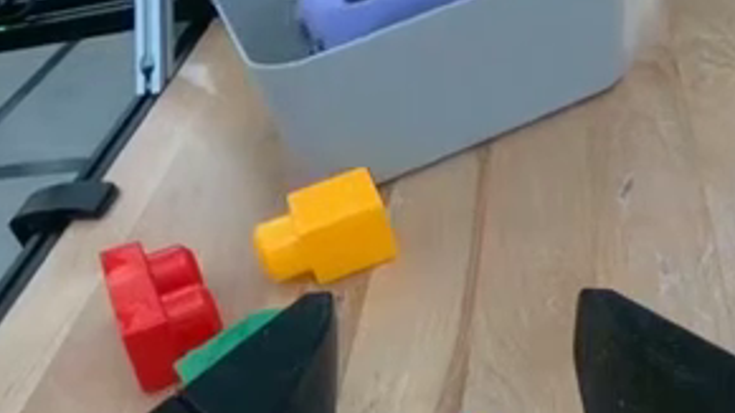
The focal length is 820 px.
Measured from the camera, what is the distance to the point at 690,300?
0.989 ft

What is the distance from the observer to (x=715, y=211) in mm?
334

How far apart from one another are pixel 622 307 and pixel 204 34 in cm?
56.1

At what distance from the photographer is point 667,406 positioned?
7.8 cm

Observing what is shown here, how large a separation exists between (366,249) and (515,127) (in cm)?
11.5

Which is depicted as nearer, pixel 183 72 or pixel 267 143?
pixel 267 143

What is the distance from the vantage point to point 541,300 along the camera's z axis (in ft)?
1.055

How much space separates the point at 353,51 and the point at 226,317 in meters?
0.129

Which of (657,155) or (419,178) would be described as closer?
(657,155)

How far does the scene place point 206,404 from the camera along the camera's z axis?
73 millimetres

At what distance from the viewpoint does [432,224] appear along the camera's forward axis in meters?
0.374

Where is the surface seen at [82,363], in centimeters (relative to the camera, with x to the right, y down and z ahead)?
(-12.4, 6.8, 35.9)

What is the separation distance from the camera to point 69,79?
2671 millimetres

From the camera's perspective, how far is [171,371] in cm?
33.0

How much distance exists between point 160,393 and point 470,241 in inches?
5.67

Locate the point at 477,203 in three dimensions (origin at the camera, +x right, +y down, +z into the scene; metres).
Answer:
(0.051, -0.001, 0.378)

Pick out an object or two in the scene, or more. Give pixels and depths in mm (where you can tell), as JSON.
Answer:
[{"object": "red block", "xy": [155, 305], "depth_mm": 328}, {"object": "green block", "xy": [234, 338]}, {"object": "yellow block", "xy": [328, 224], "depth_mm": 345}]

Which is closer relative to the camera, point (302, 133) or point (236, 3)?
point (302, 133)
